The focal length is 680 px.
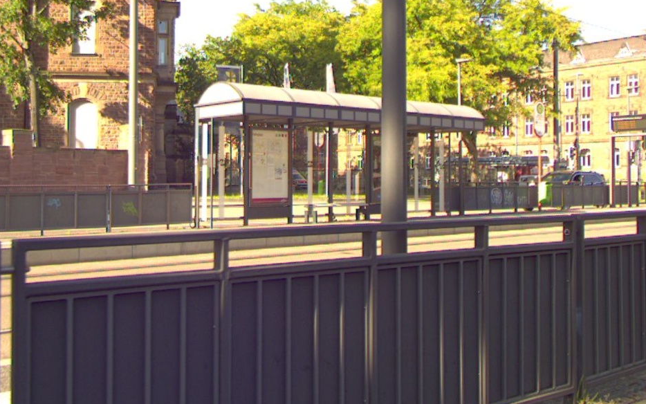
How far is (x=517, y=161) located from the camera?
65813 mm

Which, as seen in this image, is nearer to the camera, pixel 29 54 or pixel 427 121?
pixel 427 121

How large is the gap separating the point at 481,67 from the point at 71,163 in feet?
74.0

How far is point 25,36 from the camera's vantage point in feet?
86.6

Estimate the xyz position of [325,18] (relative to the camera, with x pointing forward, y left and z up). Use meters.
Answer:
(47.26, -0.10, 12.30)

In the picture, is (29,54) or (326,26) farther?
(326,26)

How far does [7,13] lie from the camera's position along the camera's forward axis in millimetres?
24285

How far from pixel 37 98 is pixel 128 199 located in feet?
52.0

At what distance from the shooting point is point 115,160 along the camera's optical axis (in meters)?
24.7

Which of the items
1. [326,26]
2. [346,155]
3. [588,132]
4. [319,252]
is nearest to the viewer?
[319,252]

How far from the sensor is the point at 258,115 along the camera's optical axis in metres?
16.5

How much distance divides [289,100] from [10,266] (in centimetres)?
716

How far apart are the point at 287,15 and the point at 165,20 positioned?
1549cm

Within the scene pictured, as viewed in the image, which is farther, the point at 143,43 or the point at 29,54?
the point at 143,43

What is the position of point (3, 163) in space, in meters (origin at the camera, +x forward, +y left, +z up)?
(21.27, 10.56, 1.19)

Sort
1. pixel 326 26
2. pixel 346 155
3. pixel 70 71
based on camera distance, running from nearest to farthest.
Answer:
1. pixel 346 155
2. pixel 70 71
3. pixel 326 26

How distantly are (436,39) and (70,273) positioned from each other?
107 ft

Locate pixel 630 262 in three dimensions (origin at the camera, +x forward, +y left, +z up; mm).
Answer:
(4157, -1703, -316)

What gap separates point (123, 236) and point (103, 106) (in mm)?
22207

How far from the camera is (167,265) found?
10.2 meters

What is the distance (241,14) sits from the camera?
50831mm

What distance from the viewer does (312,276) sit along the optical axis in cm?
955

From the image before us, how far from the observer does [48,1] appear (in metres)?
31.3
